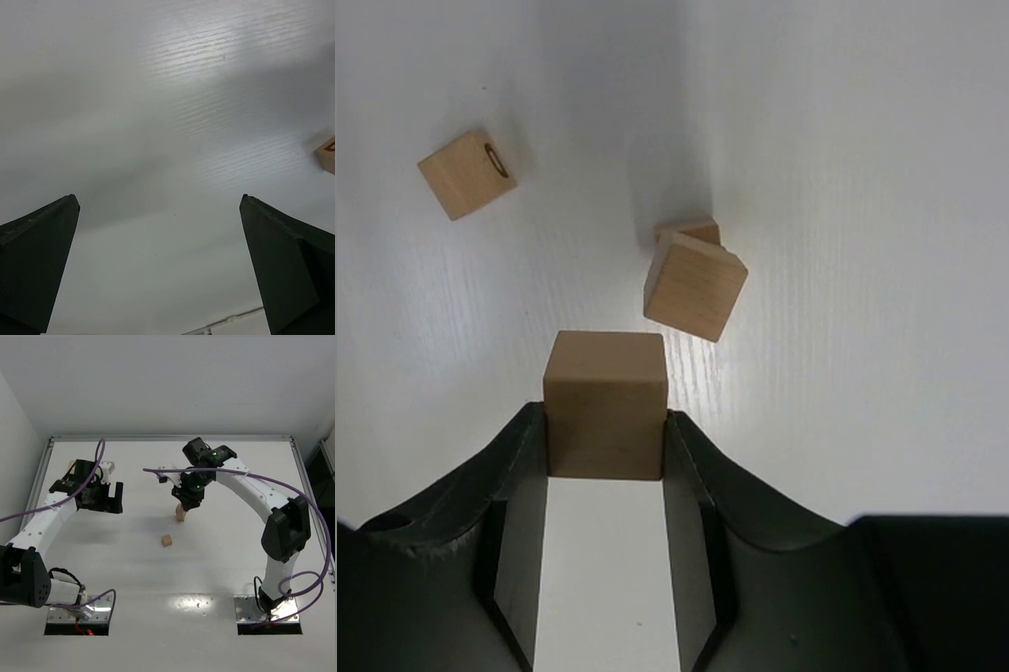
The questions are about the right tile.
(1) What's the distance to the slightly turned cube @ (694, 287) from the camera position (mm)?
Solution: approx. 196mm
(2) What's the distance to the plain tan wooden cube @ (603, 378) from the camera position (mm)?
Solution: approx. 130mm
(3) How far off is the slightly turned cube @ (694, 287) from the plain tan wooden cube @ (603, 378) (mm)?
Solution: approx. 78mm
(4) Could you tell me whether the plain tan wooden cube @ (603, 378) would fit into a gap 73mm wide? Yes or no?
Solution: yes
